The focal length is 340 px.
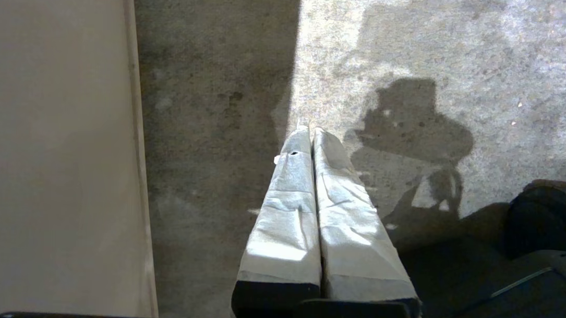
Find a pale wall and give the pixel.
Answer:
(37,146)

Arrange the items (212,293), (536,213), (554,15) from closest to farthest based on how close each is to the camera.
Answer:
1. (554,15)
2. (536,213)
3. (212,293)

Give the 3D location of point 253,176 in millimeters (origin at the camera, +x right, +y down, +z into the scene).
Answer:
(-42, 25, 474)

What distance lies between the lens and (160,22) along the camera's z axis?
15.60 inches

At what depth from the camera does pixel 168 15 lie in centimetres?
39.4

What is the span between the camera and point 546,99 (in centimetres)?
41.2

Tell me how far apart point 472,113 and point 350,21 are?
0.631 feet

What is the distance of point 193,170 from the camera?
0.474 meters

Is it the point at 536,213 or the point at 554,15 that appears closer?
the point at 554,15

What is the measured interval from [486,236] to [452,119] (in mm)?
195

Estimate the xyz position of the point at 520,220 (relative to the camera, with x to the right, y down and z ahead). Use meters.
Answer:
(0.313, 0.081, 0.448)

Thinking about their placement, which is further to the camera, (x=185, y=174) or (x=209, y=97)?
(x=185, y=174)

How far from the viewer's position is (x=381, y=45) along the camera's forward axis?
1.303ft

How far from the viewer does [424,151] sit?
44.6cm

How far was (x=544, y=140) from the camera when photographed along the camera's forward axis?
1.419 ft

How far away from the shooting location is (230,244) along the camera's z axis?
523mm

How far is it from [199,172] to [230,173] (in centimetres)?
4.4

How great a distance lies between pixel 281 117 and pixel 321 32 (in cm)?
11.4
